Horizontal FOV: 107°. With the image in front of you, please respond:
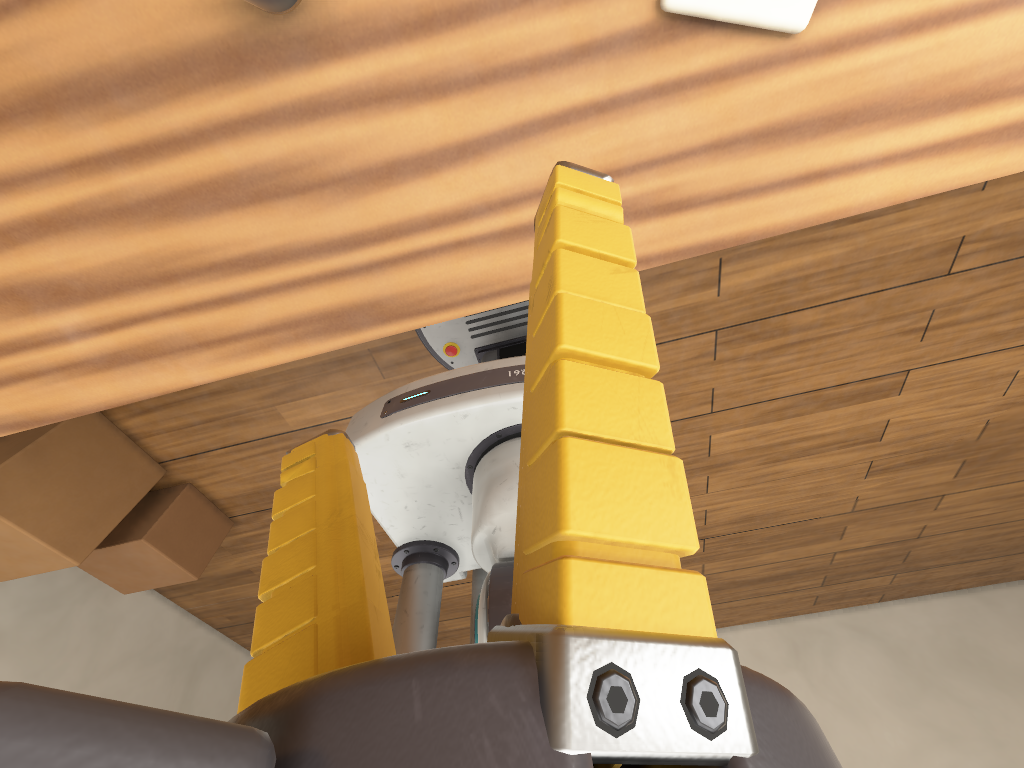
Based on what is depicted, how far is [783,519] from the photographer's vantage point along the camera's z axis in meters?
1.998

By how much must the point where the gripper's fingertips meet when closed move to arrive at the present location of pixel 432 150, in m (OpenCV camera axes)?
(-0.073, -0.233, 0.227)

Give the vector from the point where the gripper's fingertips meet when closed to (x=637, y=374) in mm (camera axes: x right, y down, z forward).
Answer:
(23, -8, -82)

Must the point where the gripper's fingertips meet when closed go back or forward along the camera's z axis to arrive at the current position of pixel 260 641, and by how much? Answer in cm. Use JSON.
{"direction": "back", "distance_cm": 6.2}

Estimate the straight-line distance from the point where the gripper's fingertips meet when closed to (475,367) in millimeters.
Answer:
285

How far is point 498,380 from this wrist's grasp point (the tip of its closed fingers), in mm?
249

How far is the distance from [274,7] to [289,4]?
0.012m

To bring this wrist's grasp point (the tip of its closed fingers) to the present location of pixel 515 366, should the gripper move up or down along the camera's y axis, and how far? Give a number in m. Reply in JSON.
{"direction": "up", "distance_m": 0.025}

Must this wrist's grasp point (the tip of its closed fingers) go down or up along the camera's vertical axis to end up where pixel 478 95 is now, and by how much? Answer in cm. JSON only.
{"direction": "up", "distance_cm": 26.9}

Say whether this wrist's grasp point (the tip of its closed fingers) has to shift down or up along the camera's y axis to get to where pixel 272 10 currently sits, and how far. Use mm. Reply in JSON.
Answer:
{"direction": "up", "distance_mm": 302}

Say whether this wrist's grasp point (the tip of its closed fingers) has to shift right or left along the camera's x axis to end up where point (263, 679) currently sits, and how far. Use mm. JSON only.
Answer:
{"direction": "left", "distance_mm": 44}

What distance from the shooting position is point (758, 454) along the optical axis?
171.1 centimetres

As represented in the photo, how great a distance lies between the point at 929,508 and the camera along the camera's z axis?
2002mm

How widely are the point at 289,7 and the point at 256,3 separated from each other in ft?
0.096

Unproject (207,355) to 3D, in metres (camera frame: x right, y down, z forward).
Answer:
(-0.385, -0.036, 0.480)

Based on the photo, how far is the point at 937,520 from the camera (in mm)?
2067

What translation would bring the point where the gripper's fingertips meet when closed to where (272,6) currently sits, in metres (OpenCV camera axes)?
(-0.181, -0.297, 0.151)

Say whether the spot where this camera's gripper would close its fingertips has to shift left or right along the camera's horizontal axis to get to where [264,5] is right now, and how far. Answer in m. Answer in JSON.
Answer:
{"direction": "left", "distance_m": 0.184}

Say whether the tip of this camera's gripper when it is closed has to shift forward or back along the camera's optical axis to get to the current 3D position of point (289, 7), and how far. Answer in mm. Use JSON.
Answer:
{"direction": "forward", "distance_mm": 163}
